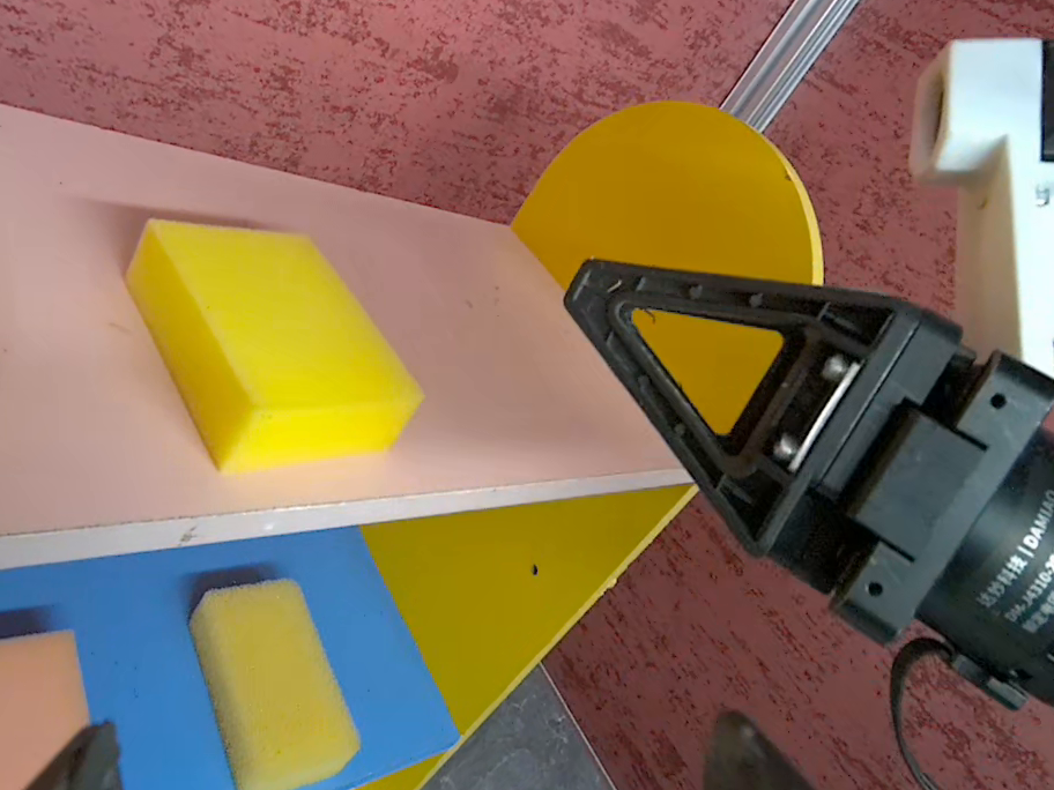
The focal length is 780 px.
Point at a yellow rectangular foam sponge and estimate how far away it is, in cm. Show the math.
Position in the image: (277, 698)
Endpoints: (212, 704), (328, 665)
Apparent size = sqrt((328 - 212)^2 + (704 - 665)^2) = 122 px
Actual size ≈ 7.1 cm
Depth = focal length * actual size / apparent size = 780 * 7.1 / 122 = 45.4 cm
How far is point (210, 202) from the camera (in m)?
0.348
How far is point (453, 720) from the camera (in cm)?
54.4
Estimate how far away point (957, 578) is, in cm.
18.3
